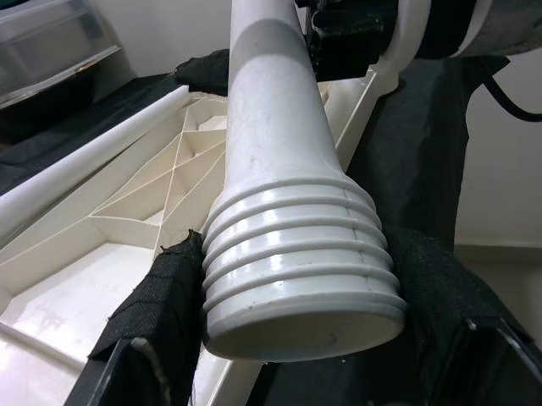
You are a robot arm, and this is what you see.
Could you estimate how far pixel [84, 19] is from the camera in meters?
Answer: 0.860m
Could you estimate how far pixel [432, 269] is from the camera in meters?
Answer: 0.073m
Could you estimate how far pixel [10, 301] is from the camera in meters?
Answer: 0.341m
